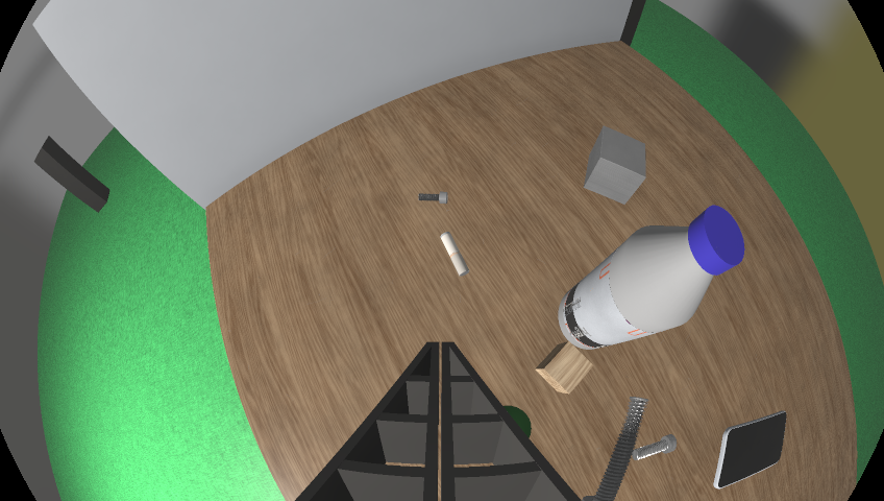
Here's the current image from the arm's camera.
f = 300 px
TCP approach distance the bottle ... 0.035 metres.
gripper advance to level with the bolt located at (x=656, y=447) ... 0.034 metres.
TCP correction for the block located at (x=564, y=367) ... 0.097 metres right, 0.090 metres down.
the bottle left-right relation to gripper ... Right.
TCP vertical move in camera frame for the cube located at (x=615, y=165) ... Up.
